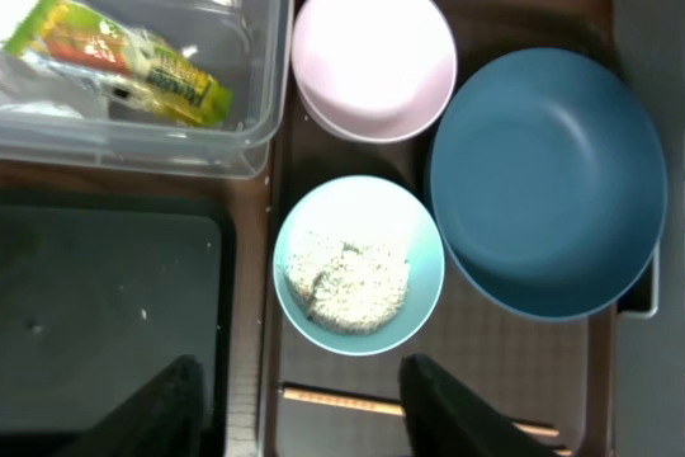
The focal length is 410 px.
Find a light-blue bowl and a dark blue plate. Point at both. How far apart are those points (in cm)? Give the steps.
Light-blue bowl: pixel (359, 203), depth: about 30.7 cm
Dark blue plate: pixel (547, 188), depth: about 35.5 cm
Difference in the image plane: about 17.1 cm
Depth difference = 35.5 - 30.7 = 4.8 cm
Total distance = sqrt(difference in the image plane^2 + depth difference^2) = sqrt(17.1^2 + 4.8^2) = 17.8 cm
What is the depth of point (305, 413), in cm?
31.4
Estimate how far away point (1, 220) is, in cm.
28.2
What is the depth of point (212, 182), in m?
0.308
